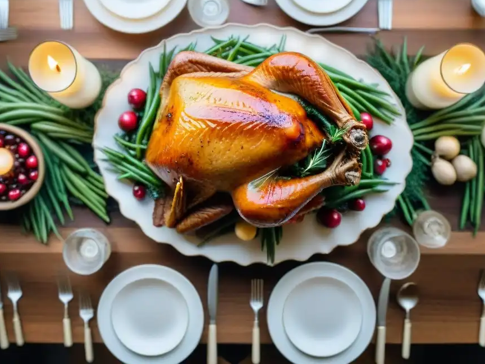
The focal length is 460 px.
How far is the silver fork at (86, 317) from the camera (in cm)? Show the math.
Opposite edges: (86, 294), (86, 361)
Actual span ≈ 22.1 cm
Span in the image = 361 − 294 = 67 px
Distance = focal length × actual span / span in the image = 460 × 22.1 / 67 = 151.7 cm
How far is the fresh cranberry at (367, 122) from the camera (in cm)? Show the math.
Opposite edges: (361, 112), (372, 128)
Actual span ≈ 5.9 cm
Span in the image = √((372 − 361)² + (128 − 112)²) = 19 px
Distance = focal length × actual span / span in the image = 460 × 5.9 / 19 = 142.8 cm
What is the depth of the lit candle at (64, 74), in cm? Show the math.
Opposite edges: (32, 50), (96, 99)
Actual span ≈ 23.5 cm
Span in the image = √((96 − 32)² + (99 − 50)²) = 81 px
Distance = focal length × actual span / span in the image = 460 × 23.5 / 81 = 133.5 cm
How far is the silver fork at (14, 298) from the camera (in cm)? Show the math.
Opposite edges: (14, 278), (16, 345)
Actual span ≈ 22.0 cm
Span in the image = √((16 − 14)² + (345 − 278)²) = 67 px
Distance = focal length × actual span / span in the image = 460 × 22.0 / 67 = 151.0 cm
